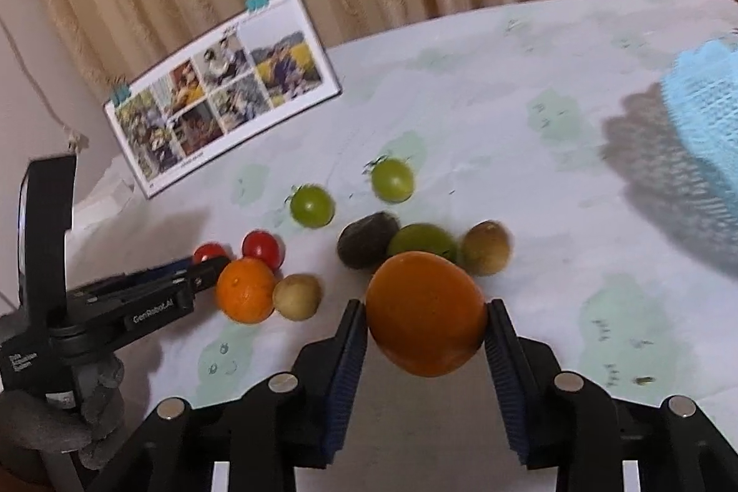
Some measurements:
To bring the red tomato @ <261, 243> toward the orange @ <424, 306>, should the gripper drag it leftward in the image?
no
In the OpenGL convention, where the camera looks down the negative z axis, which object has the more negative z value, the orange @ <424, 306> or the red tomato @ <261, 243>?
the red tomato
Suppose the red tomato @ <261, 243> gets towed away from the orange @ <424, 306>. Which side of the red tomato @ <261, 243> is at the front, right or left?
left
